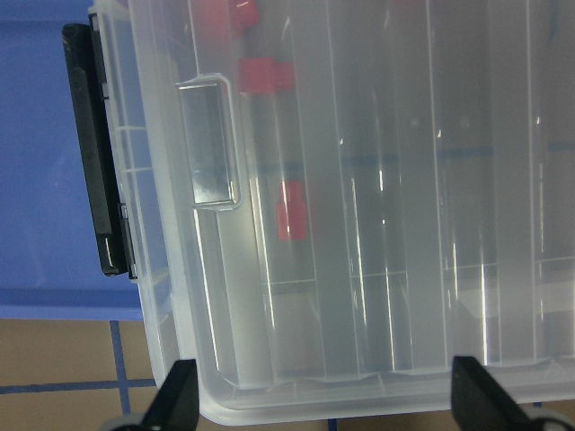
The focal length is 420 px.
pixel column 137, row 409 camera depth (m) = 0.487
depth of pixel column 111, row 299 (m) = 0.452
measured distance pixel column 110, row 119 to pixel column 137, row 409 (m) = 0.364
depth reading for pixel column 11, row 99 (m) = 0.429
